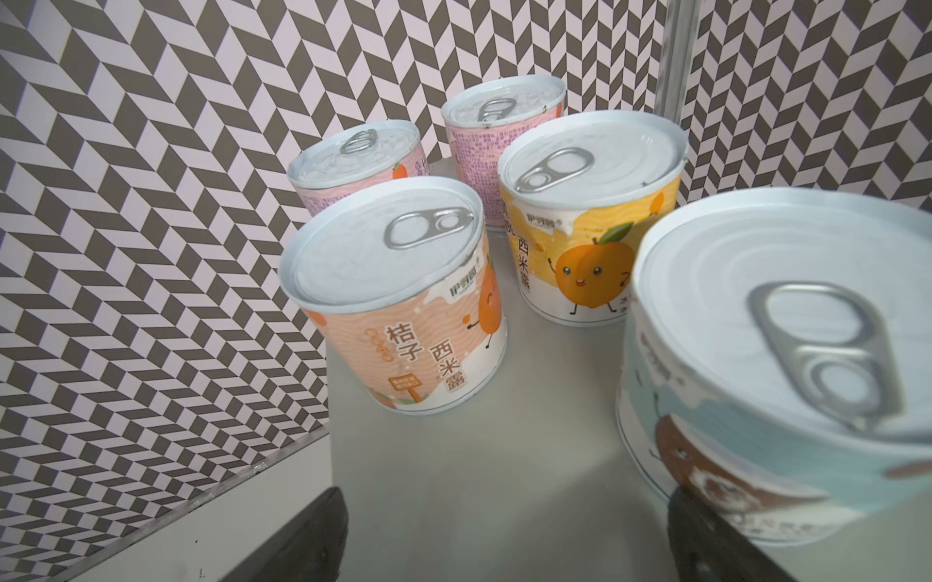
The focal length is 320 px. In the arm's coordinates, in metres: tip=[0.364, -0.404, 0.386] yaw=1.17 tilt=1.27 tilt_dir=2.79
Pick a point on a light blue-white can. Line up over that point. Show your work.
Light blue-white can: pixel (774, 391)
Where the gripper would land: (510, 527)
Error right in the picture ≈ 0.060 m
Error up in the picture ≈ 0.003 m
Picture right, in the arm's axes = (cos(yaw), sin(yaw)) = (cos(1.17), sin(1.17)) = (0.390, 0.921)
Picture up, in the arm's axes = (-sin(yaw), cos(yaw)) = (-0.921, 0.390)
Move = error right × picture right + error up × picture up = 0.060 × (0.390, 0.921) + 0.003 × (-0.921, 0.390) = (0.021, 0.056) m
Target = tip + move = (0.364, -0.404) + (0.021, 0.056) = (0.385, -0.348) m
Length of the move = √(0.021² + 0.056²) = 0.060 m
Lined up before the move (within 0.02 m)? 0.060 ≥ 0.02, so no
